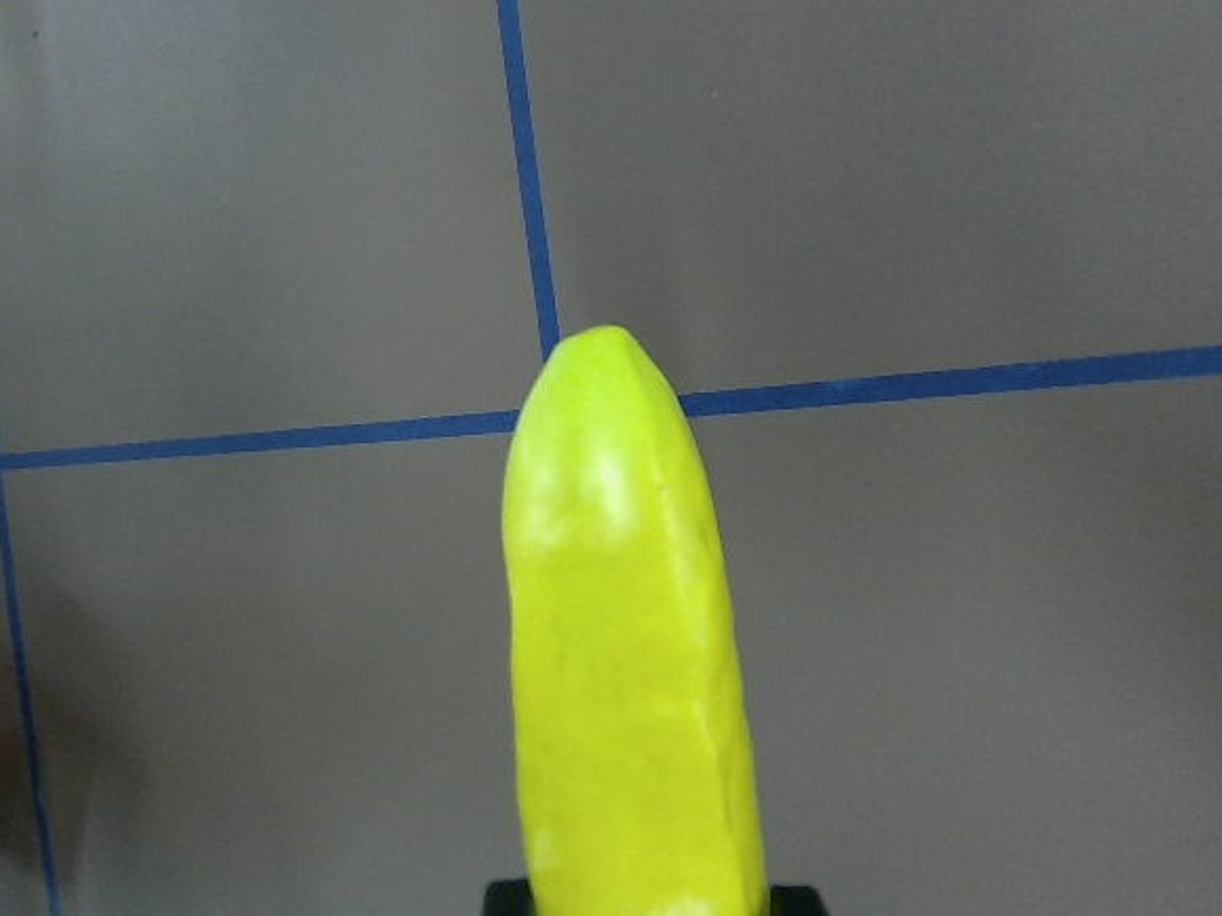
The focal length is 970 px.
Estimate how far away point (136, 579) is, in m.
0.57
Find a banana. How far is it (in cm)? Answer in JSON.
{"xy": [636, 767], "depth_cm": 13.7}
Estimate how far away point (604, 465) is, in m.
0.14
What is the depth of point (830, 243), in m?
0.38
